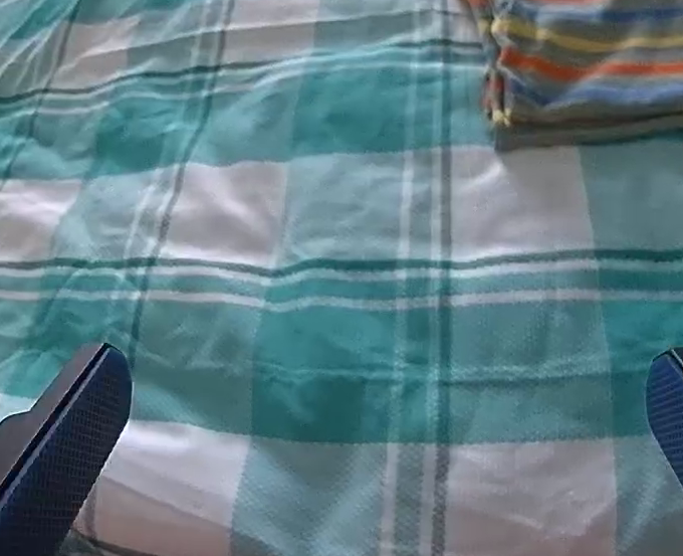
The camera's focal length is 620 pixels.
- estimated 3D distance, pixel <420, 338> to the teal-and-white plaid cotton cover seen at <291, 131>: 17cm.
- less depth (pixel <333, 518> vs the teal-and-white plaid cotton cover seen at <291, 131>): Pixel <333, 518>.
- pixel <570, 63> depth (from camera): 34cm.
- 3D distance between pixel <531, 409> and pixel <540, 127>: 17cm.
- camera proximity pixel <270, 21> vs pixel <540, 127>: Pixel <540, 127>.
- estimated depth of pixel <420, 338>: 30cm.
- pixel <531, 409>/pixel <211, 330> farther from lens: Pixel <211, 330>.
